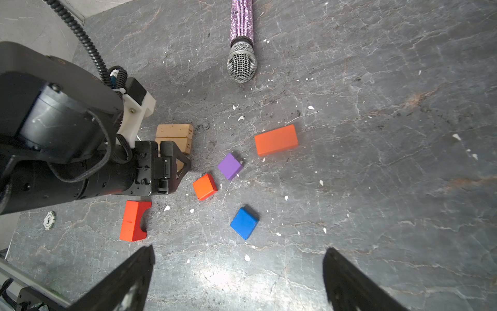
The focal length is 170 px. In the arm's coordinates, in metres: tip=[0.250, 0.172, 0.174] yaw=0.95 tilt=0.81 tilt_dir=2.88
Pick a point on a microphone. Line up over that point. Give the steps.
Microphone: pixel (242, 40)
Spot straight below the gripper: (276, 226)
Offset right in the image: about -0.032 m
Offset up in the image: about 0.270 m
Image right, in the arm's axes = (cos(yaw), sin(yaw)) = (cos(0.95), sin(0.95)) = (0.582, 0.813)
Image up, in the arm's axes = (-sin(yaw), cos(yaw)) = (-0.813, 0.582)
Move = offset right * image right + offset up * image up = -0.032 * (0.582, 0.813) + 0.270 * (-0.813, 0.582) = (-0.238, 0.131) m
Target = tip + move = (0.250, 0.172) + (-0.238, 0.131) = (0.012, 0.303) m
Length of the move = sqrt((-0.238)^2 + 0.131^2) = 0.272 m
Already lined up (within 0.02 m)? 0.272 >= 0.02, so no
